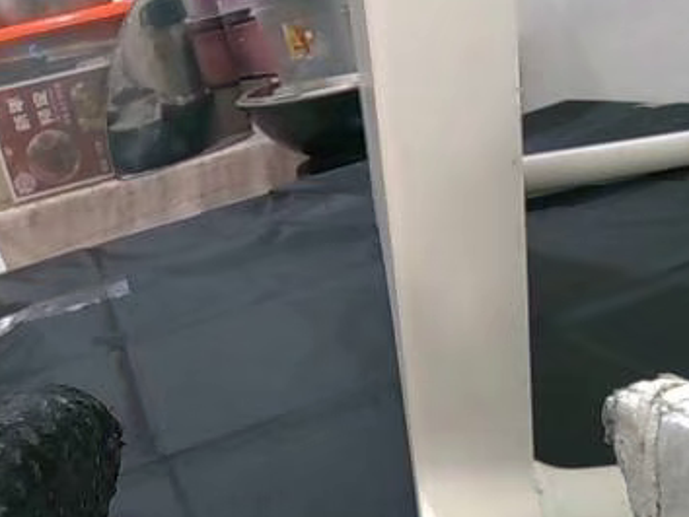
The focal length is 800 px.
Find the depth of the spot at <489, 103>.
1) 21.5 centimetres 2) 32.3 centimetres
1
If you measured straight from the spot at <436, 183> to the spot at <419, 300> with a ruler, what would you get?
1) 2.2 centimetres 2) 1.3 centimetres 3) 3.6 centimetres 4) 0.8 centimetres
3
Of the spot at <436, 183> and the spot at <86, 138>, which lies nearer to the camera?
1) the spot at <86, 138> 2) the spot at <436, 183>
2
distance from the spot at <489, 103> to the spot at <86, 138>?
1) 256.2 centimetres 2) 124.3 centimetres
2
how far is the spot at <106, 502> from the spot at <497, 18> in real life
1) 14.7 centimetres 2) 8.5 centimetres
1
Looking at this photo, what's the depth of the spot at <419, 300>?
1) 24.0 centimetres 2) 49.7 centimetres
1
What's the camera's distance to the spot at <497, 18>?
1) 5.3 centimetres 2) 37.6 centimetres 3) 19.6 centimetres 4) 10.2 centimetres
3
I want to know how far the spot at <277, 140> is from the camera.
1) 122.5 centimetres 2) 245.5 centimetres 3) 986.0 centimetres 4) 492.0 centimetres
1
